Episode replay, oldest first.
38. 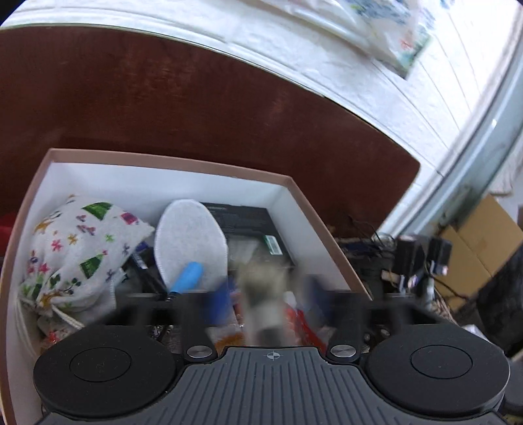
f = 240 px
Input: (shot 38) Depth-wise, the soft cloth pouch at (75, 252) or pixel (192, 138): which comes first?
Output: The soft cloth pouch at (75, 252)
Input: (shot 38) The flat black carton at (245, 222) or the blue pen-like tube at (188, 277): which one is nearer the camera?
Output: The blue pen-like tube
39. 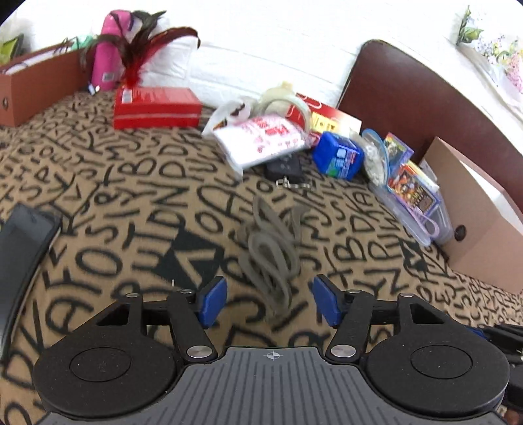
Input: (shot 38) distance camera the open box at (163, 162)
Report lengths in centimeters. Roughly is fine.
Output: 23 cm
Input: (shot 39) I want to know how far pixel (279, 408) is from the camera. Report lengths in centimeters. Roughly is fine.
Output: 4 cm
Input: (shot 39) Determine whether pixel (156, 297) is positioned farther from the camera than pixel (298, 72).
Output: Nope
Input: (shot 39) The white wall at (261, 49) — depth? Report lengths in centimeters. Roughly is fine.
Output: 39 cm
